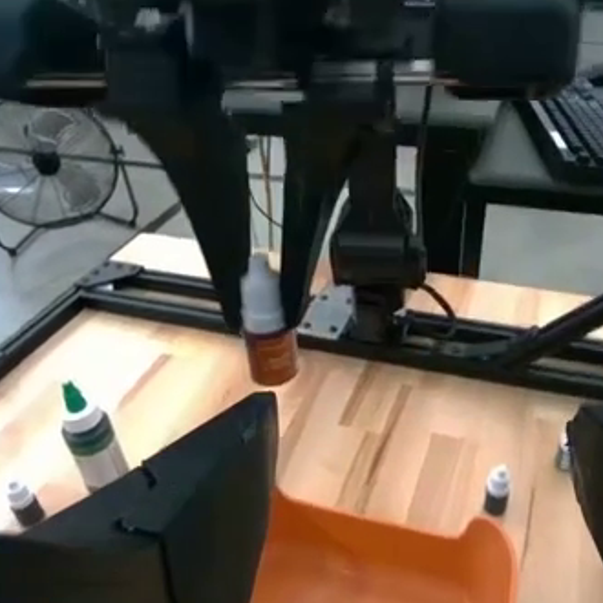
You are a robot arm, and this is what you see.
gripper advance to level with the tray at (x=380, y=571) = 0.24 m
